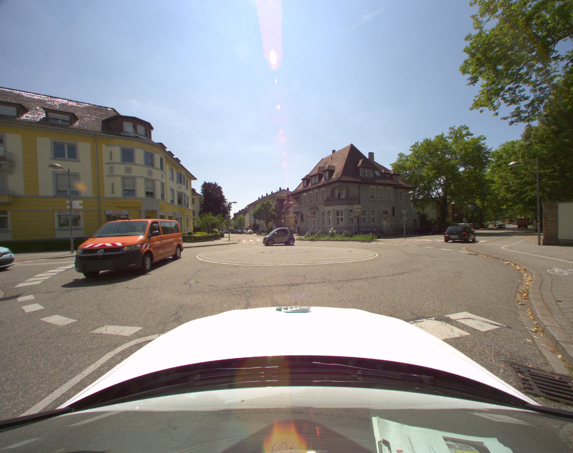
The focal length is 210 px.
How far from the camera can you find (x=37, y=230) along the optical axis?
64.3ft

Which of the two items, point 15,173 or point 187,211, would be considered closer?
point 15,173

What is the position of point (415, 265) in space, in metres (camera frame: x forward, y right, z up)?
(8.02, 4.66, -1.48)

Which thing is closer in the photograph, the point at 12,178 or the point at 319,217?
the point at 12,178

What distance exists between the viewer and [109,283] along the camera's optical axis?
6291 millimetres

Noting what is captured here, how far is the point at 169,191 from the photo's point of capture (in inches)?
1173

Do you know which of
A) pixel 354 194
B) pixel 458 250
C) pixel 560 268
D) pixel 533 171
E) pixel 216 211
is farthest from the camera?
pixel 216 211

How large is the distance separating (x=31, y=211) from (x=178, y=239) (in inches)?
792

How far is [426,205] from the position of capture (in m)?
46.0

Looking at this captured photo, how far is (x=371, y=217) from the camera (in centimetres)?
3392

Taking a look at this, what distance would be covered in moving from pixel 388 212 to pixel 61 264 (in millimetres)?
37452

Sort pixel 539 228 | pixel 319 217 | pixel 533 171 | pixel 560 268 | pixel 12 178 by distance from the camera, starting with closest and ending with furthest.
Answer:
pixel 560 268 → pixel 539 228 → pixel 533 171 → pixel 12 178 → pixel 319 217

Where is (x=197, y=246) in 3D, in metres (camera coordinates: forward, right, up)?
(19.01, -8.25, -1.86)

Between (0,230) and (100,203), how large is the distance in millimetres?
7230

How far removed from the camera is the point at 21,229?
62.7 feet

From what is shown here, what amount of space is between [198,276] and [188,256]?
18.0ft

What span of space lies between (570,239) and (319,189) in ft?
88.2

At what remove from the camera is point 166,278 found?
21.2 feet

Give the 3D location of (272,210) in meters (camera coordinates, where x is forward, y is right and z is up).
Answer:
(55.38, -4.63, 3.84)

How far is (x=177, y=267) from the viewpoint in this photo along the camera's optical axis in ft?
26.9

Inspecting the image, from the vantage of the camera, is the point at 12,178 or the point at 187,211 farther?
the point at 187,211

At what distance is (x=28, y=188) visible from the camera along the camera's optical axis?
1931 centimetres

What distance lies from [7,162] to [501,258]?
116 feet
